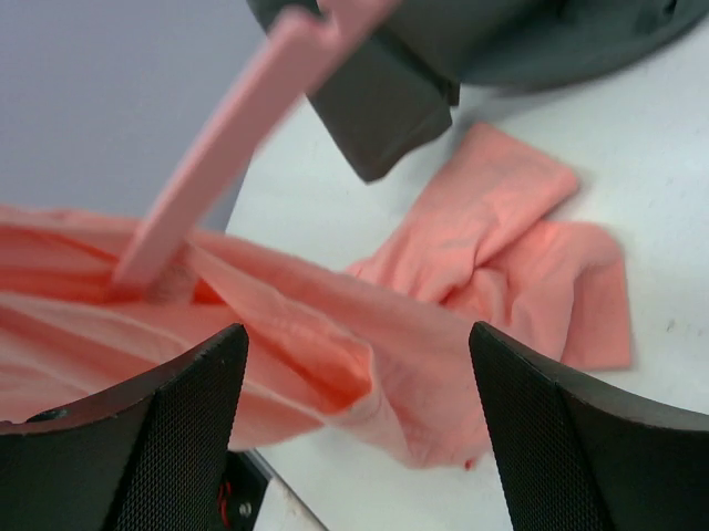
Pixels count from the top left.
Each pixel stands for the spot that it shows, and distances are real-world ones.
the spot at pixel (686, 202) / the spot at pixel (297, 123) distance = 52.9 cm.
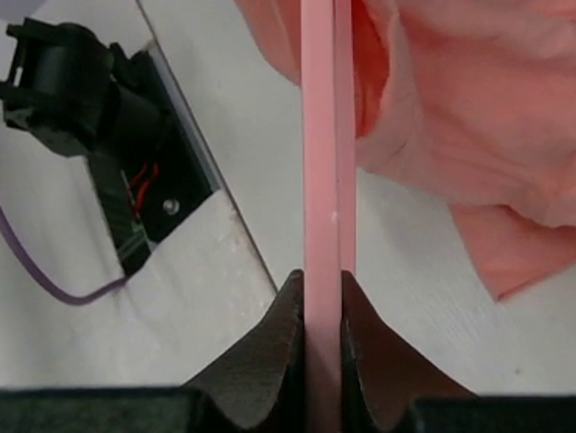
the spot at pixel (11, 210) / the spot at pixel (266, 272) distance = 34.9 cm.
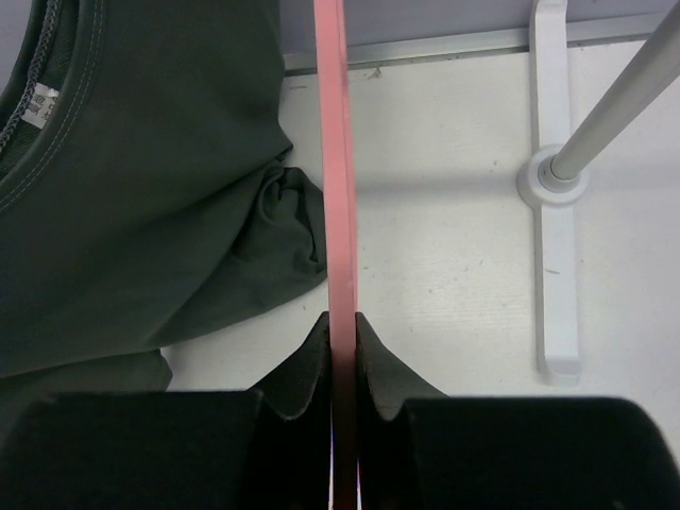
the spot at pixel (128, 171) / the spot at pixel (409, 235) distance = 25.7 cm.
